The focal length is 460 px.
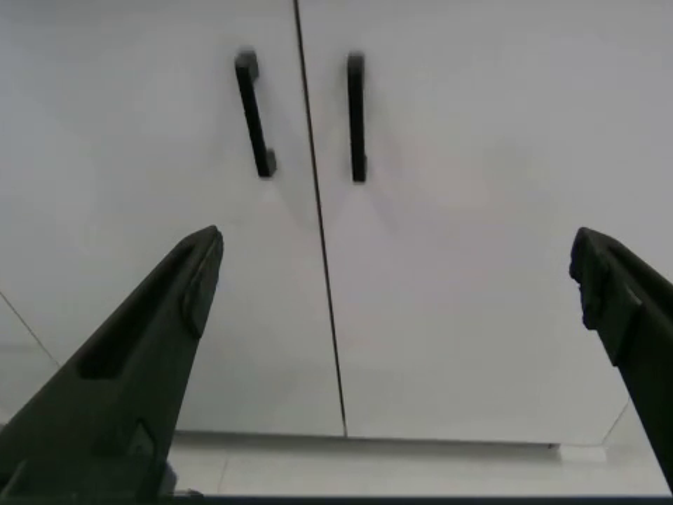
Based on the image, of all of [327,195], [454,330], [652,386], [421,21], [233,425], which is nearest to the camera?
[652,386]

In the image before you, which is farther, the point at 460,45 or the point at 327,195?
the point at 327,195

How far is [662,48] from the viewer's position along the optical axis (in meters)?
0.31

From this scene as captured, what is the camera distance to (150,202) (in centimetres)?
45.1

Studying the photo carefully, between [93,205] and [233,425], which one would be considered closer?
[93,205]

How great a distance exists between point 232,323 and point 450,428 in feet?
1.21

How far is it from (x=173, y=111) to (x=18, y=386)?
1.883 feet

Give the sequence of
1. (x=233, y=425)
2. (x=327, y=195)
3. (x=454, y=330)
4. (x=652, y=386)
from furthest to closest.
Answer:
(x=233, y=425) → (x=454, y=330) → (x=327, y=195) → (x=652, y=386)

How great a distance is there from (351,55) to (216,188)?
17.6cm

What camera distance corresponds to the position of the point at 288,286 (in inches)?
20.07

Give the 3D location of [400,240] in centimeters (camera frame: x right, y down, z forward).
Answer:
(6.4, -1.1, 44.9)

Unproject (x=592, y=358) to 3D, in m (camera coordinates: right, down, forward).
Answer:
(0.315, 0.131, 0.541)

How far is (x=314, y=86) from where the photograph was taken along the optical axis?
13.99 inches

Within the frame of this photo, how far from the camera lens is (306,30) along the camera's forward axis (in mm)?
329

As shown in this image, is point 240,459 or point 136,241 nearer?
point 136,241

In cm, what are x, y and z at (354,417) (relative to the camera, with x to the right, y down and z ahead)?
(2.7, 24.8, 68.6)

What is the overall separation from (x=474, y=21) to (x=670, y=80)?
0.16 m

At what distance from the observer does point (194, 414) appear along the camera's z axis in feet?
2.37

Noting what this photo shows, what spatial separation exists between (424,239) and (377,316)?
12.6 cm

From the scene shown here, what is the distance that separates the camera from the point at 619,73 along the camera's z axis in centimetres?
32.4

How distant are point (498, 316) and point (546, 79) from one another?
27.0cm

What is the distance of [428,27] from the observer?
1.043 feet

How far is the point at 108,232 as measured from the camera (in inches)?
19.07
